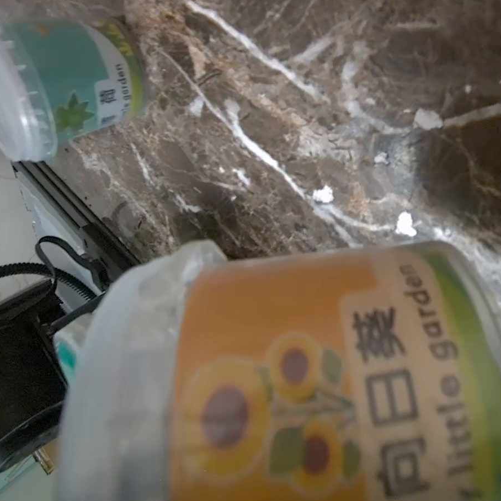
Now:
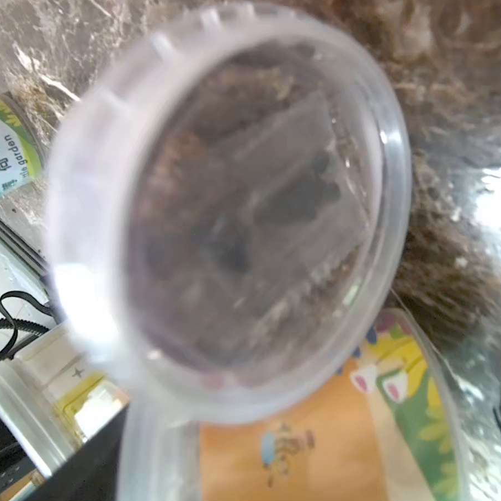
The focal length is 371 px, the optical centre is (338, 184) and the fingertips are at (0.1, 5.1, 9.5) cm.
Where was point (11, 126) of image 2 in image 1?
[123, 55]
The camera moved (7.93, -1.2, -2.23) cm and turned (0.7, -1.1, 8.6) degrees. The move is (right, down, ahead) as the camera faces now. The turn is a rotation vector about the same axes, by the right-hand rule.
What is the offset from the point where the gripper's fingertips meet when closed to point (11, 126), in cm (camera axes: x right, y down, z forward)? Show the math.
In image 1: (123, 55)
Lens distortion: small
Without the rotation = (123, 55) rotated by (-0.7, 1.1, -8.6) degrees = (117, 94)
Parallax in x = 117 - 11 = 106 px
Pixels from centre = 117 - 338 = -221 px
Depth = (focal length · move right - pixels from centre · move ahead) / parallax = (371 · 7.93 - (-221) · (-2.23)) / 106 = (2942.03 - 492.83) / 106 = 2449.2 / 106 = 23.1 cm
Right of the camera ≈ -20.5 cm
Down from the camera ≈ -3.4 cm
Offset = (right, down, depth) - fingertips = (-20.5, -3.4, 23.1) - (0.1, 5.1, 9.5) = (-20.6, -8.5, 13.6) cm
Would closing now pinch that exact spot? no
